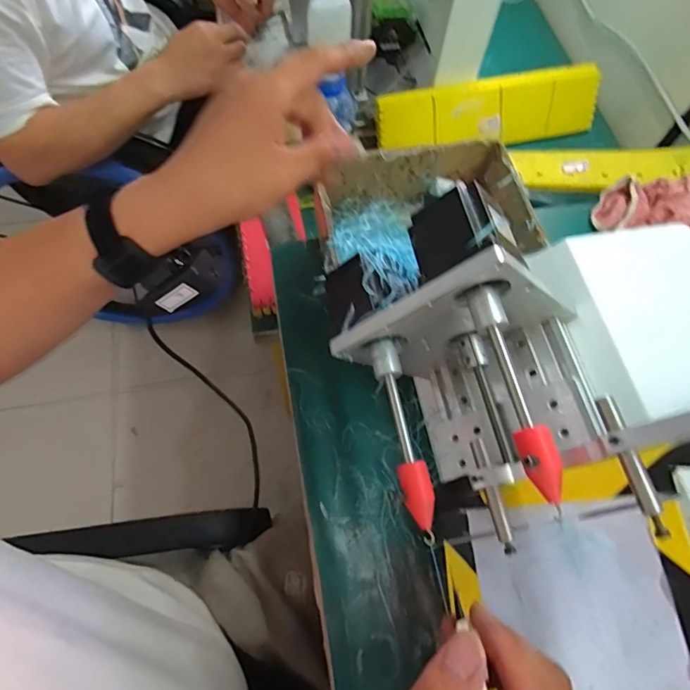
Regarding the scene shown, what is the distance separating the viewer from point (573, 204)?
0.576 m

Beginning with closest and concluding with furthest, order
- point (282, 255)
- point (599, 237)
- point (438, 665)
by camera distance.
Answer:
point (438, 665) < point (599, 237) < point (282, 255)

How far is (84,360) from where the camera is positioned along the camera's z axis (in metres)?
1.258

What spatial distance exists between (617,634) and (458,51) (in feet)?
2.262

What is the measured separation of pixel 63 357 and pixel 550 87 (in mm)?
1261

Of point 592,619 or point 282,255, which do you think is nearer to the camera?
point 592,619

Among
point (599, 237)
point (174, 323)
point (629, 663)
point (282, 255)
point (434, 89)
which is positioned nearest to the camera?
point (629, 663)

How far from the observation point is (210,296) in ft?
4.051

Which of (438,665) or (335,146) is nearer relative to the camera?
(438,665)

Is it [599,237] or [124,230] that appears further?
[599,237]

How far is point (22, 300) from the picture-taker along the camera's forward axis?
13.88 inches

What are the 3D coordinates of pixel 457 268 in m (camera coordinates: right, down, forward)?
(0.068, -0.046, 0.281)

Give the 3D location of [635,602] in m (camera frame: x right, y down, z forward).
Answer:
(0.168, 0.149, 0.268)

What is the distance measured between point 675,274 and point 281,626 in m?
0.478

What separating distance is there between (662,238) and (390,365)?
26.3cm

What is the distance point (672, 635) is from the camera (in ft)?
0.841

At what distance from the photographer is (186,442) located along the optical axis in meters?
1.149

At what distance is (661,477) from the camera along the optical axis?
0.897ft

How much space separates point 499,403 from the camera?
346 millimetres

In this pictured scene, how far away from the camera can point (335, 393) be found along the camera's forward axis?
18.00 inches

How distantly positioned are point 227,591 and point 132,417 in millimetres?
814

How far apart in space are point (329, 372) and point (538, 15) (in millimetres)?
932

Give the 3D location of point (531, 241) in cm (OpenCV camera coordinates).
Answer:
(16.9, -9.4, 42.2)
